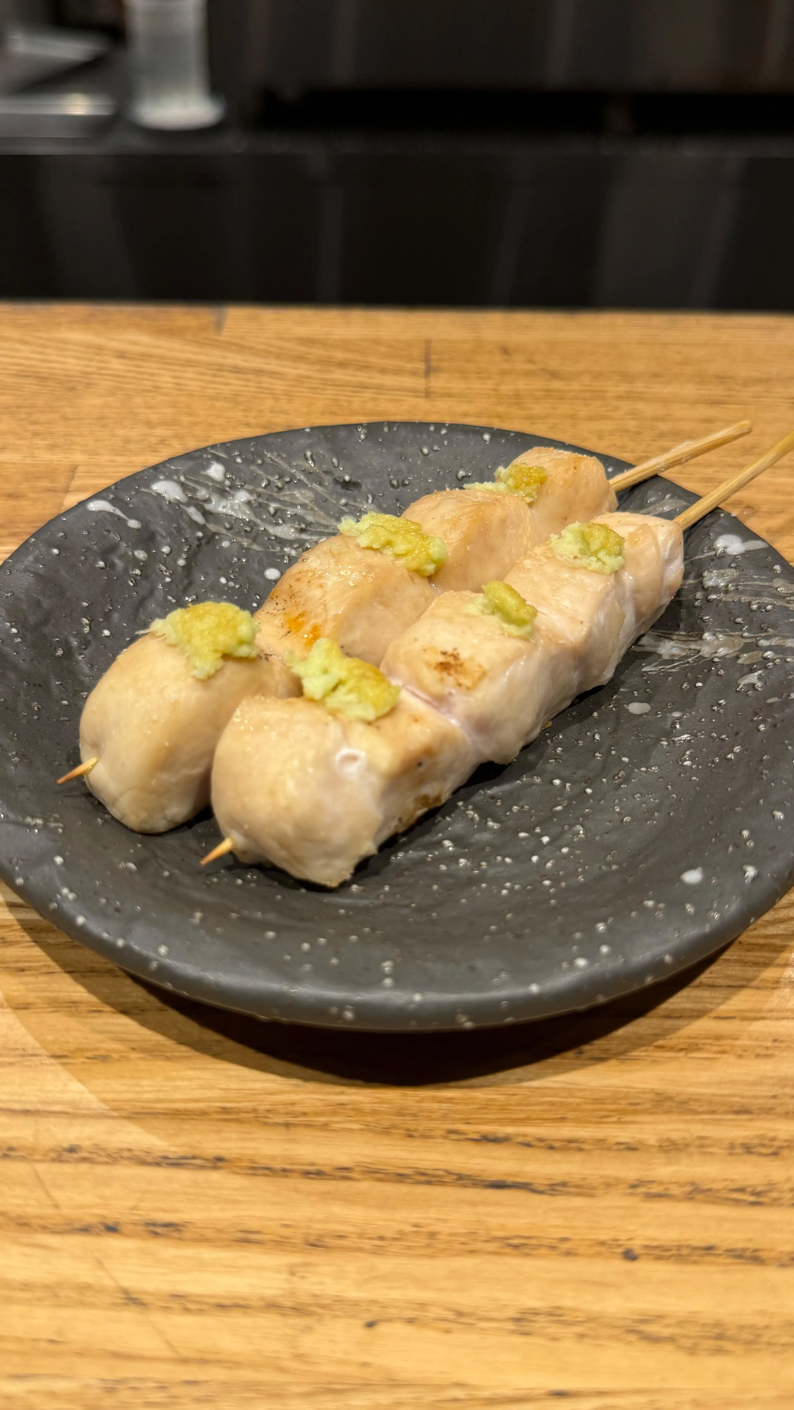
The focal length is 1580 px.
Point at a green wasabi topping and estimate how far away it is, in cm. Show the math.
Location: (344, 683)
Edges: (289, 653), (392, 708)
Apparent span = √((392 - 289)² + (708 - 653)²) = 117 px
Real span ≈ 2.0 cm
Depth = focal length · real span / apparent span = 1580 · 2.0 / 117 = 27.0 cm
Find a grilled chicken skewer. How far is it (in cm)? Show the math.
Location: (313, 604)
Edges: (65, 778), (742, 429)
Apparent span = √((742 - 65)² + (778 - 429)²) = 762 px
Real span ≈ 14.2 cm
Depth = focal length · real span / apparent span = 1580 · 14.2 / 762 = 29.4 cm
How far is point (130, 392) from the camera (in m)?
0.424
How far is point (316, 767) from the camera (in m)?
0.259
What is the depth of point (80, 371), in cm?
43.1
